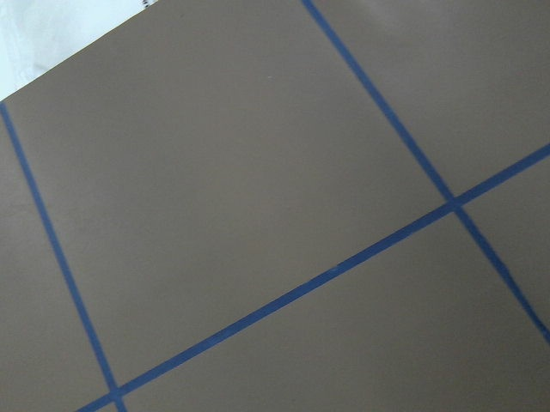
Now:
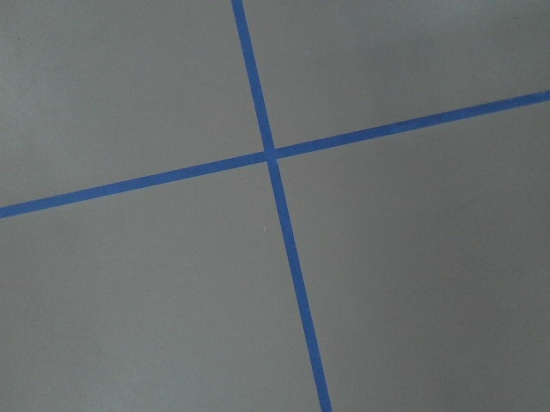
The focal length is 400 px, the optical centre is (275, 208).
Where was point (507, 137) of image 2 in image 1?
[315, 319]
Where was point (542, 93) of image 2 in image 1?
[335, 267]
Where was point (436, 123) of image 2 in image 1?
[247, 324]
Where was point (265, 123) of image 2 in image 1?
[106, 366]
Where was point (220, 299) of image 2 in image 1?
out of view
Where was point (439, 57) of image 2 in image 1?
[235, 264]
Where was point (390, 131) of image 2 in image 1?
[209, 344]
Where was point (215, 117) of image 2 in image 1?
[66, 372]
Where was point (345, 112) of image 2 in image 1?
[168, 337]
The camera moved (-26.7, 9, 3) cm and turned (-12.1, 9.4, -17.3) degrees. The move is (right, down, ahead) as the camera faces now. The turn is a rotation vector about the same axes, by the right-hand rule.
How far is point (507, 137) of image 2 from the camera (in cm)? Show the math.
Same point in image 1: (315, 319)
Lens distortion: small
Corrected for the turn = (315, 319) rotated by (12.1, -9.4, 17.3) degrees = (228, 230)
Disparity in x = 228 - 507 = -279 px
Pixels from centre = 228 - 275 = -47 px
Depth = (focal length * move right - pixels from centre * move ahead) / disparity = (400 * (-26.7) - (-47) * 3) / (-279) = (-10680 - (-141)) / (-279) = -10539 / (-279) = 37.8 cm
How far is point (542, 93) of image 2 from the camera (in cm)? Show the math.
Same point in image 1: (335, 267)
Lens distortion: small
Corrected for the turn = (335, 267) rotated by (12.1, -9.4, 17.3) degrees = (262, 188)
Disparity in x = 262 - 542 = -280 px
Pixels from centre = 262 - 275 = -13 px
Depth = (focal length * move right - pixels from centre * move ahead) / disparity = (400 * (-26.7) - (-13) * 3) / (-280) = (-10680 - (-39)) / (-280) = -10641 / (-280) = 38.0 cm
